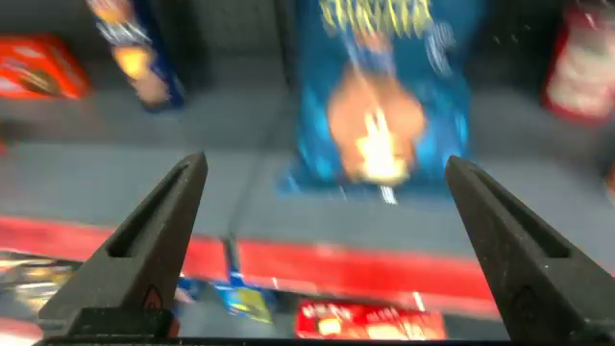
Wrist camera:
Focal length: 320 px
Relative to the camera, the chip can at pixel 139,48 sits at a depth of 41 centimeters.
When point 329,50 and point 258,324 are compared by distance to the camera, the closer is point 329,50.
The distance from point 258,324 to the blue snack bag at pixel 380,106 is 53 centimeters.
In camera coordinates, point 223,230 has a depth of 30 centimeters.
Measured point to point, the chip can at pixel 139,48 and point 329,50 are 28 centimeters apart.
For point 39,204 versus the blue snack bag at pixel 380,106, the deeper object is point 39,204.
